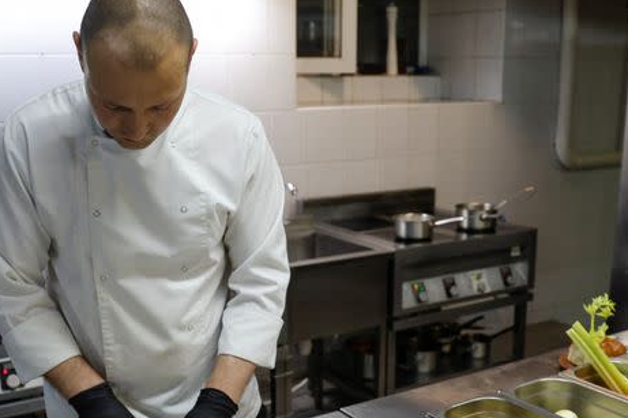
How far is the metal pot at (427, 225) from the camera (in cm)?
332.8
